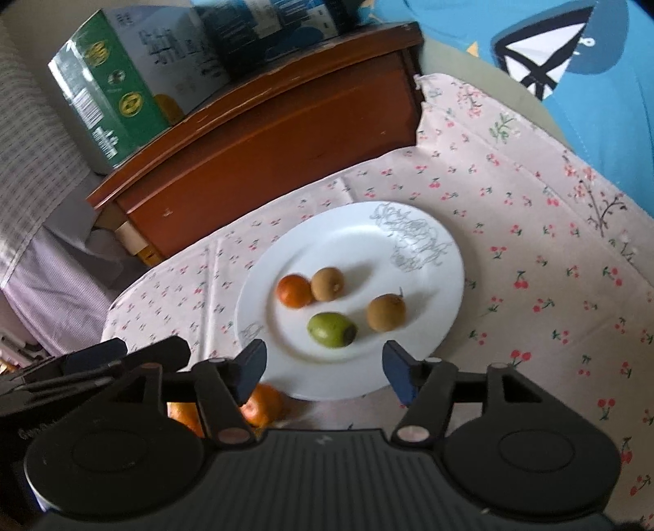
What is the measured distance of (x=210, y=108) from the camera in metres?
0.292

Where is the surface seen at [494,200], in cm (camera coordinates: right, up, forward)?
(16.9, 7.3, 25.9)

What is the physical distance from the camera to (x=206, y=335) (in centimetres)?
30.2

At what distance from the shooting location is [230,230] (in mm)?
411

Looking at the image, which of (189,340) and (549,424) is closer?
(549,424)

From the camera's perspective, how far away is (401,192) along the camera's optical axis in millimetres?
326

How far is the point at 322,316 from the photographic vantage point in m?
0.225

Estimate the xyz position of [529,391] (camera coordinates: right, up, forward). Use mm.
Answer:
(57, -32, 65)

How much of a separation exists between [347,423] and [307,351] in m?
0.069

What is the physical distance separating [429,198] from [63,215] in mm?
670

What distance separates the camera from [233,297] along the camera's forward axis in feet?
1.060

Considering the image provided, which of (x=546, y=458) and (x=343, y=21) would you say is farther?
(x=343, y=21)

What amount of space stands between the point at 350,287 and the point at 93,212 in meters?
0.613

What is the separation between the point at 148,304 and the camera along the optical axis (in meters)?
0.392

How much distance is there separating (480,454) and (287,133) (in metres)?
0.374

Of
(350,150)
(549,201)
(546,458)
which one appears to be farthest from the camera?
(350,150)

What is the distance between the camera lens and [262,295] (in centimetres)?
29.2

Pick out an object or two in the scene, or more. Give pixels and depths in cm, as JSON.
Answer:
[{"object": "white plate", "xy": [408, 241], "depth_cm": 26.5}, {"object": "green fruit", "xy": [332, 329], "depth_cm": 21.4}, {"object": "brown fruit", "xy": [327, 283], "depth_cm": 24.8}, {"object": "orange", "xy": [293, 291], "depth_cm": 25.6}]
